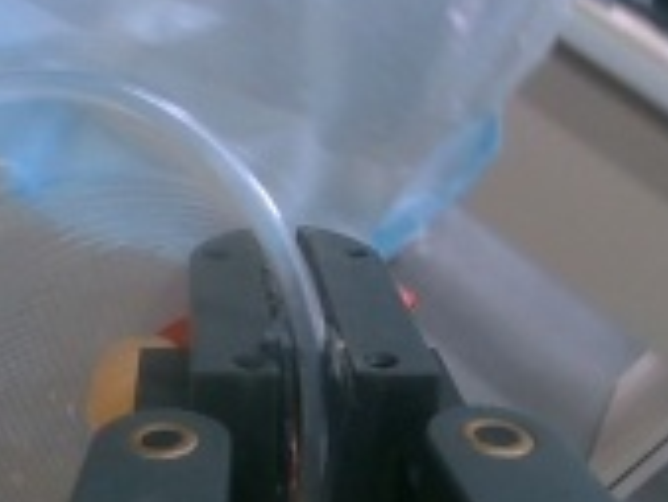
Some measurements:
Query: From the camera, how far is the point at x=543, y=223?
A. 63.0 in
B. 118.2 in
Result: A
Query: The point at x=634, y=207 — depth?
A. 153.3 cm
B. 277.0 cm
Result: A
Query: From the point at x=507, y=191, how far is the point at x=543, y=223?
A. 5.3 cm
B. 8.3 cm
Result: B
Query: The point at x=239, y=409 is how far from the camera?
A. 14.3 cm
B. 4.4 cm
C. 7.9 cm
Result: C
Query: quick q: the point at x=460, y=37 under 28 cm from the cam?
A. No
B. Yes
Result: B
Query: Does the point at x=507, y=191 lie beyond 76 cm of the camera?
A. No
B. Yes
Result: B
